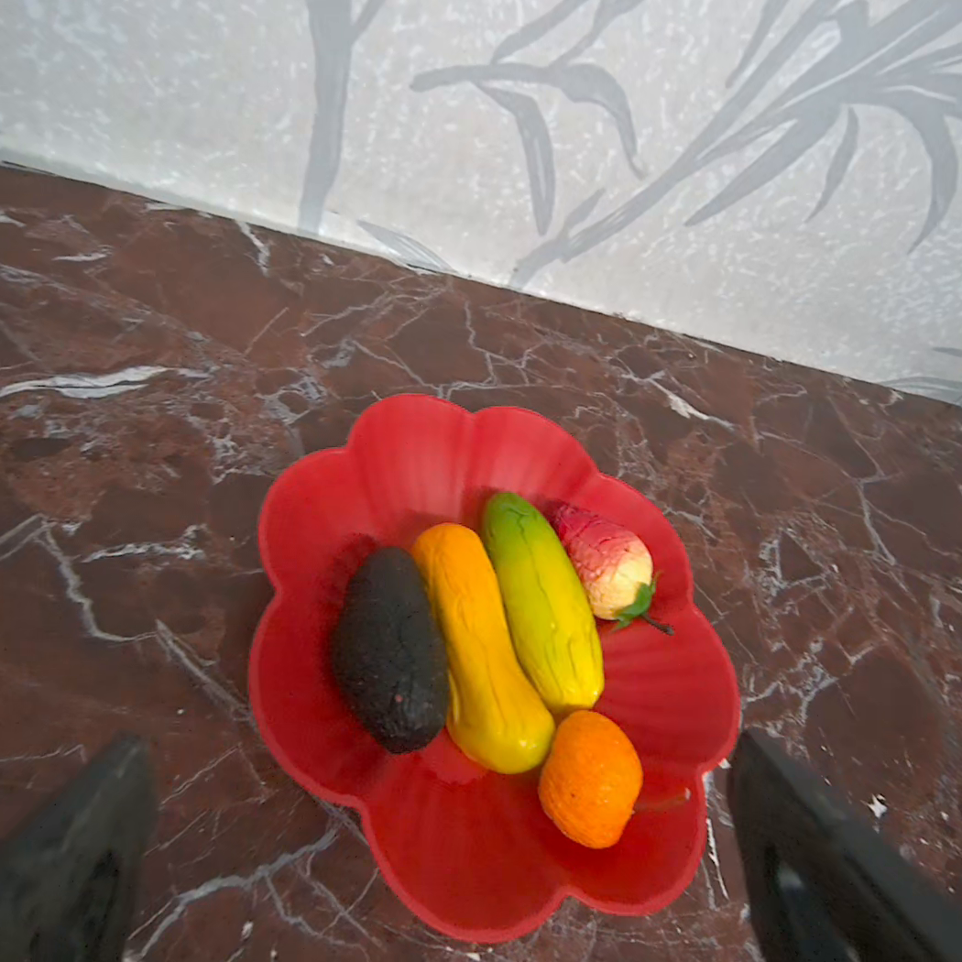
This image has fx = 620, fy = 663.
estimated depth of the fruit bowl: 26 centimeters.
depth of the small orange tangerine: 27 centimeters.
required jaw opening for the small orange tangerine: 4 centimeters.
